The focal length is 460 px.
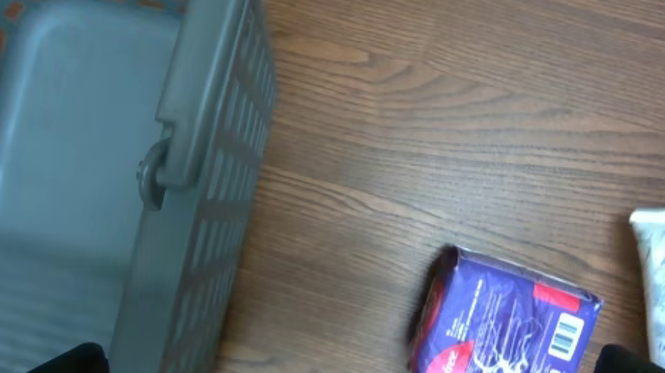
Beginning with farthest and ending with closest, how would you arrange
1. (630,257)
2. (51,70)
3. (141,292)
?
(51,70)
(630,257)
(141,292)

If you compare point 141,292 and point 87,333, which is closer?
point 141,292

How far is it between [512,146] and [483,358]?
0.606 ft

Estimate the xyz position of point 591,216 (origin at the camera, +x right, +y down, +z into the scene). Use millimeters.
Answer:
(229, 26, 399)

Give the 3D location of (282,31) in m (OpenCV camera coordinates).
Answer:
(-0.046, -0.141, 0.428)

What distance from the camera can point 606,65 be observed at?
0.409 m

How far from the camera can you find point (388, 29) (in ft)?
1.388

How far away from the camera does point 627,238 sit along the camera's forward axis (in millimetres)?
396

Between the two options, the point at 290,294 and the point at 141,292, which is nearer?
the point at 141,292

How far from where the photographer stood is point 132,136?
421 millimetres

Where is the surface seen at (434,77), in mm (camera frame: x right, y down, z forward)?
(91, -98, 417)

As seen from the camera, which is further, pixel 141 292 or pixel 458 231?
pixel 458 231

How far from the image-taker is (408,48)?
42.1cm

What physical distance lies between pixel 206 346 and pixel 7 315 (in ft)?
0.708

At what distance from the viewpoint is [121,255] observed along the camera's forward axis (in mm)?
414

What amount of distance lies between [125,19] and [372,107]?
23.7 centimetres

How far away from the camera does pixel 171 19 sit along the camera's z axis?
1.373 feet

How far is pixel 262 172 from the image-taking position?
0.418m

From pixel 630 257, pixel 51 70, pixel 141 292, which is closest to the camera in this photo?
pixel 141 292

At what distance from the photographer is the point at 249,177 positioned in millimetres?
362

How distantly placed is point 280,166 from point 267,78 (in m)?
0.094

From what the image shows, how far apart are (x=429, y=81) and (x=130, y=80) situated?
0.271m

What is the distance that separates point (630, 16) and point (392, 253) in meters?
0.301
